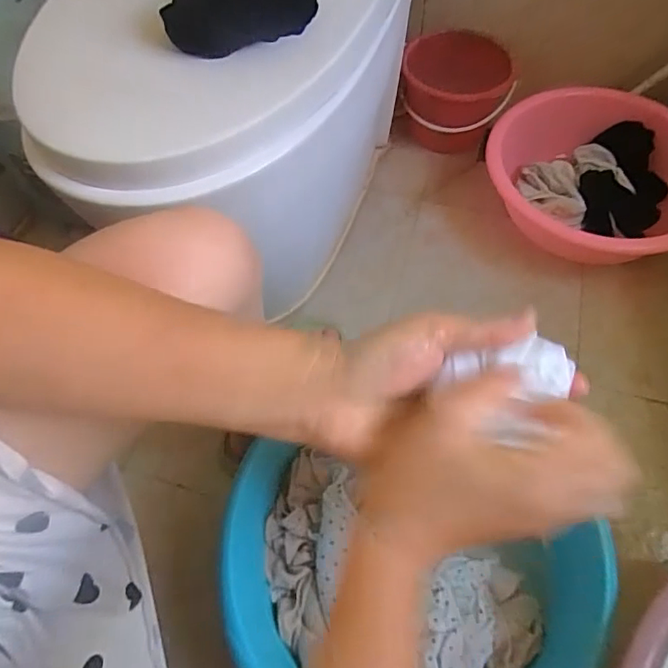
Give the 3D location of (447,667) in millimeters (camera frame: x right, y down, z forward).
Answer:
(115, 329, 551)

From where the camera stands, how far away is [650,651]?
0.48 metres

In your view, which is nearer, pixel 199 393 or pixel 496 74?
pixel 199 393

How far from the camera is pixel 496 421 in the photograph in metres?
0.25

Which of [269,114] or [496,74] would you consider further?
[496,74]

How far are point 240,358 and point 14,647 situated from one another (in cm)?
29.8

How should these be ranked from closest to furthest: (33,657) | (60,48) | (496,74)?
1. (33,657)
2. (60,48)
3. (496,74)

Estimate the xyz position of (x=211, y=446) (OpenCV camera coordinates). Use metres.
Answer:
(-0.170, 0.153, 0.758)

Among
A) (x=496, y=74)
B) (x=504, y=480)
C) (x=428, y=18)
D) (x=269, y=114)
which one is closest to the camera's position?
(x=504, y=480)

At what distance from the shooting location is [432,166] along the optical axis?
1.02m

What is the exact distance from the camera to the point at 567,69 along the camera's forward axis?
37.69 inches

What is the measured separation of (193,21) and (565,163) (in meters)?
0.74

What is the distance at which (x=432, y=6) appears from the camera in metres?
0.94

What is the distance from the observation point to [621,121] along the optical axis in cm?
93.1

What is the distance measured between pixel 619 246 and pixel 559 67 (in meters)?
0.43

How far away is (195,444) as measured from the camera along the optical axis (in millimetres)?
758

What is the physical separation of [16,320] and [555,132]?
980 mm

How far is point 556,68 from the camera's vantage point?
3.159 ft

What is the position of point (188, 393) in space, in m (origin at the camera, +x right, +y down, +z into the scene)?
(-0.072, 0.028, 0.266)

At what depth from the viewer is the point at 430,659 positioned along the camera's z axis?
544 mm

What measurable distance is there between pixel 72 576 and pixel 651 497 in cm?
73.1

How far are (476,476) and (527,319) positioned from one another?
8.0 cm
